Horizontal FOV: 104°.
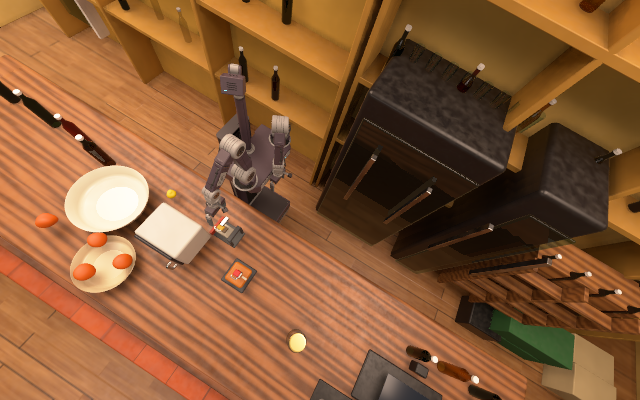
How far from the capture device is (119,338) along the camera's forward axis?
1.410 m

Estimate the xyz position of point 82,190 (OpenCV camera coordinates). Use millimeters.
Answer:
(-1482, -59, 1557)

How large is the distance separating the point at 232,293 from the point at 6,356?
6.498 ft

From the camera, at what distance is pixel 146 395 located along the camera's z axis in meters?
1.958

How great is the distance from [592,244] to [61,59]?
18.418 feet

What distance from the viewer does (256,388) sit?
1386 millimetres

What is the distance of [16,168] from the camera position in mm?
1593

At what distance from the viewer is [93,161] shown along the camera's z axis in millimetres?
1694

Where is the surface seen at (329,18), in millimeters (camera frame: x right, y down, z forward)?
(60, -1150, 1580)

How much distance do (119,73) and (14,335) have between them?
2794 mm

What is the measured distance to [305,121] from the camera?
2.152m

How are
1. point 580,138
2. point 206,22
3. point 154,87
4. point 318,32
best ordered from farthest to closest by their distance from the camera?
point 154,87
point 206,22
point 318,32
point 580,138

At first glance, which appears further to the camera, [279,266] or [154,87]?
[154,87]

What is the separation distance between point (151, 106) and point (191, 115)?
17.88 inches

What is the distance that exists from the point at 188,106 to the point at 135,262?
85.47 inches

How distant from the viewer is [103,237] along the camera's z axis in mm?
1433

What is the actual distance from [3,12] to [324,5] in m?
4.092

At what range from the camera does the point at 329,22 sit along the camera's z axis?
1600 mm

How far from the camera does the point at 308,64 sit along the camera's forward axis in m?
1.592

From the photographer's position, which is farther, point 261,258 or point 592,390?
point 592,390

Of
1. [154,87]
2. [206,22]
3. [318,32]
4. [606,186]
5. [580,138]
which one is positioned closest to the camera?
[606,186]

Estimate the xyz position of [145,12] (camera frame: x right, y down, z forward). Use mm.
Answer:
(-1607, -1727, 2298)

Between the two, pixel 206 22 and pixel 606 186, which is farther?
pixel 206 22
